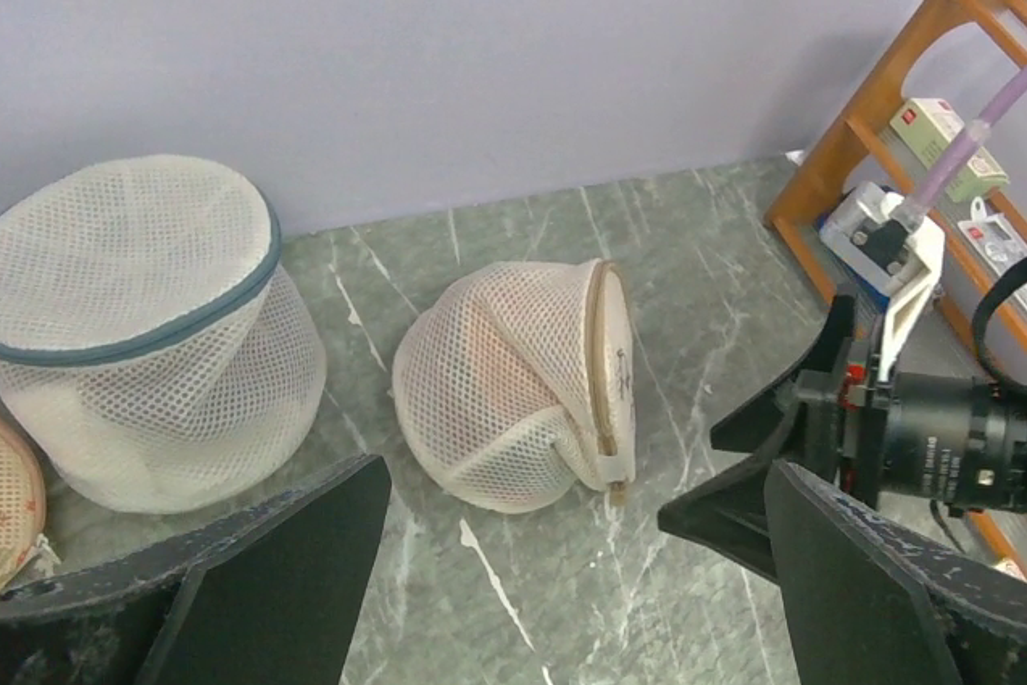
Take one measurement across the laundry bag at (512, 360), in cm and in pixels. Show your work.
Physical size ≈ 17.0 cm
Edge pixels: (509, 261), (518, 512)
Size in pixels = √((518 - 509)² + (512 - 261)²) = 251 px
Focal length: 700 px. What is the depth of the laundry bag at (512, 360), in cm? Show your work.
Depth = focal length · physical size / size in pixels = 700 · 17.0 / 251 = 47.4 cm
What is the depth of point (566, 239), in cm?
66.9
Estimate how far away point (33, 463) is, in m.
0.374
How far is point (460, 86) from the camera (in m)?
0.539
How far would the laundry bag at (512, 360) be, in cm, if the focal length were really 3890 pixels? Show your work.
Depth = focal length · physical size / size in pixels = 3890 · 17.0 / 251 = 263.5 cm
